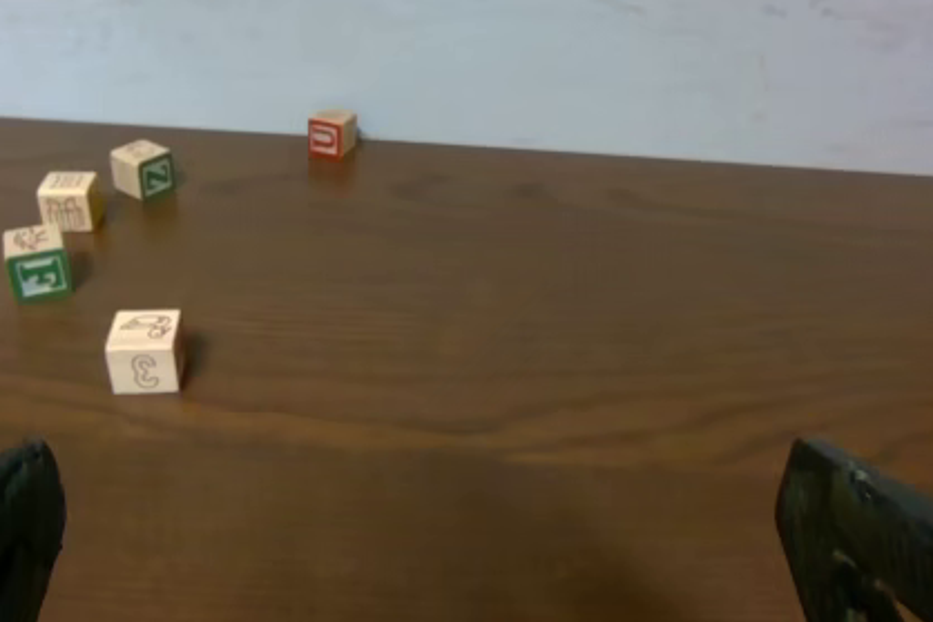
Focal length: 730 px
Operator: From the camera, how far is the red-edged block seen at (x=333, y=123)?
Robot: Roughly 56.0 centimetres.
Operator: What depth would a depth sensor at the camera report for the green-printed cube seen at (x=36, y=255)?
Robot: Estimated at 38.7 centimetres.
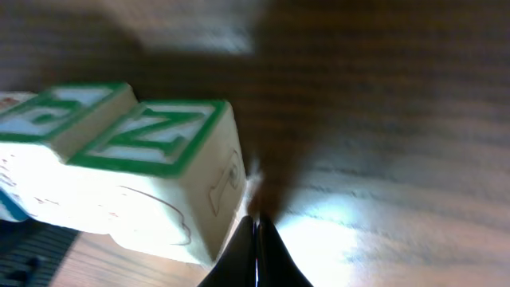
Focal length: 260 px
Operator: From the camera, how far is the whitish block seen at (x=167, y=184)?
Robot: Roughly 4.9 centimetres.
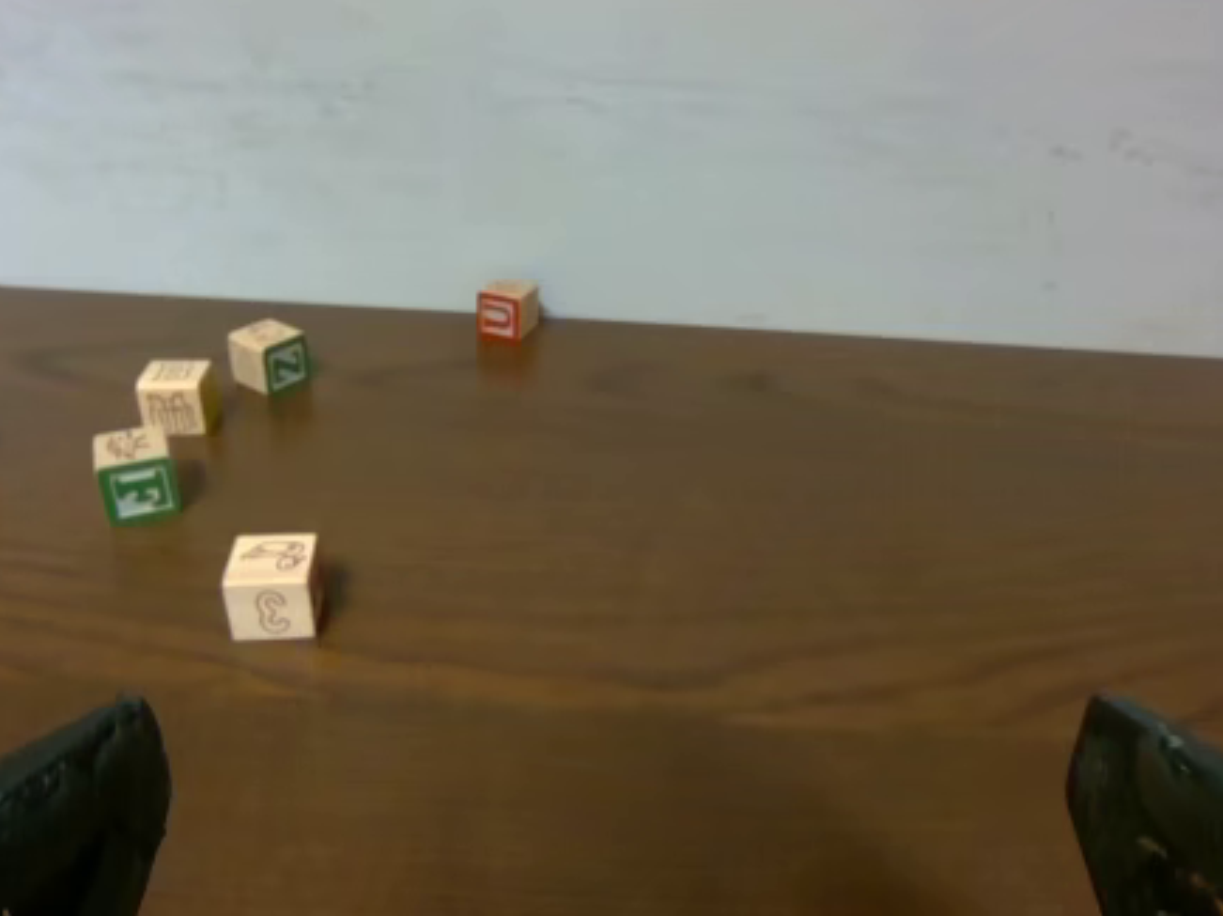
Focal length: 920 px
Operator: From the camera, how far is the whitish block seen at (x=269, y=573)?
Robot: Roughly 33.1 centimetres.
